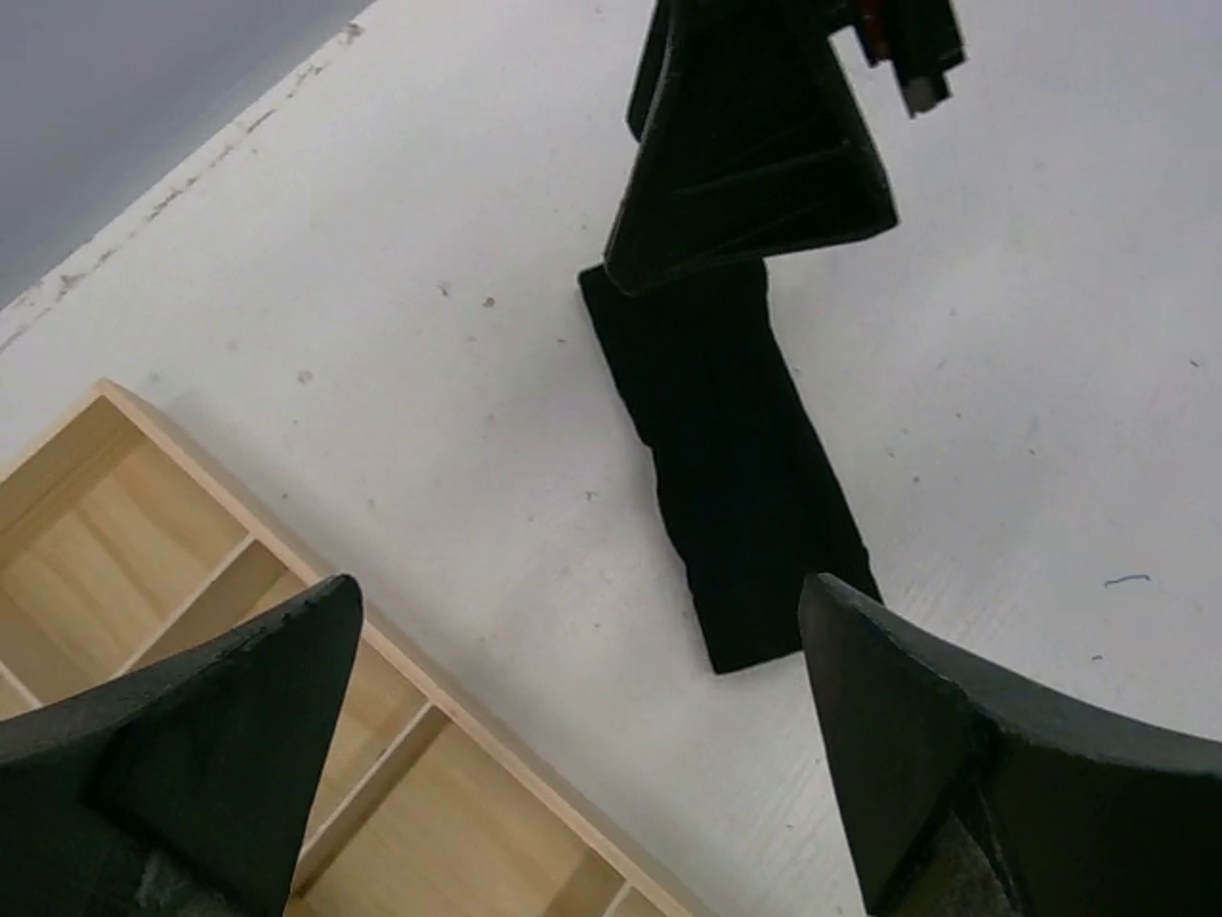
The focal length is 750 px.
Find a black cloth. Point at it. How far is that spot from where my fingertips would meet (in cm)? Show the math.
Where the fingertips would meet: at (582, 587), depth ≈ 14.8 cm
Black cloth: at (757, 516), depth ≈ 37.7 cm
Forward = object depth − fingertip depth = 37.7 − 14.8 = 22.9 cm
Right of the fingertips ≈ 7.6 cm
Down from the fingertips ≈ 0.2 cm
Total distance = √(forward² + right² + down²) = √(22.9² + 7.6² + 0.2²) = 24.1 cm
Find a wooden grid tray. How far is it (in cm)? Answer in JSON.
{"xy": [138, 553], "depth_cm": 36.7}
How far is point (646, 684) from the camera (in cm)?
35.5
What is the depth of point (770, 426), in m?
0.393
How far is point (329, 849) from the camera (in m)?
0.325
